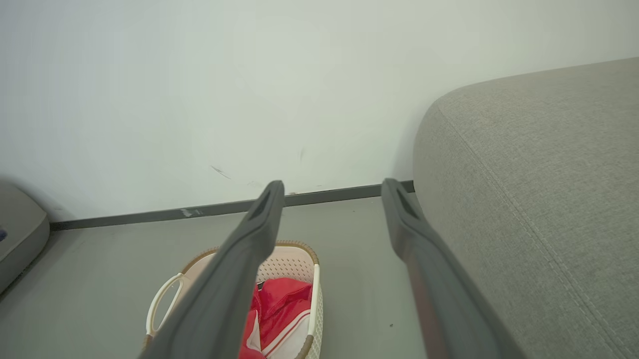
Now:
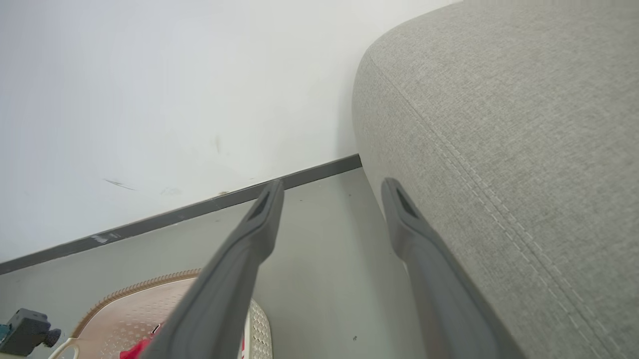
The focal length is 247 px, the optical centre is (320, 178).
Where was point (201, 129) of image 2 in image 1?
[294, 140]
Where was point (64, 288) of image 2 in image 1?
[151, 246]
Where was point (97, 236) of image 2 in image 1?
[185, 210]
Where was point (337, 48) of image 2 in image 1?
[411, 95]
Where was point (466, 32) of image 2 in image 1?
[512, 102]
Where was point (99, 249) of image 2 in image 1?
[182, 221]
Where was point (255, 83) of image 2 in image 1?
[343, 113]
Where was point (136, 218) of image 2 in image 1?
[220, 201]
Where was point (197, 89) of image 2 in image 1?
[301, 112]
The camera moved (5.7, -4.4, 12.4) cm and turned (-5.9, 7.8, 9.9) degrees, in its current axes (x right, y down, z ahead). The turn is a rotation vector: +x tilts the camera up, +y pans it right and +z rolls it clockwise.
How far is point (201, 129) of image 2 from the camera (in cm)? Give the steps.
Same point in image 1: (294, 140)
Lens distortion: small
Corrected for the turn = (294, 140) rotated by (5.9, -7.8, -9.9) degrees = (250, 120)
Disparity in x = 250 - 201 = 49 px
Pixels from centre = 250 - 320 = -70 px
Depth = (focal length * move right - pixels from centre * move ahead) / disparity = (247 * 5.7 - (-70) * 12.4) / 49 = (1407.9 - (-868)) / 49 = 2275.9 / 49 = 46.4 cm
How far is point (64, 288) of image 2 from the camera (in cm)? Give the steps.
Same point in image 1: (151, 246)
Lens distortion: too large to triangulate
Depth ≈ 59.2 cm
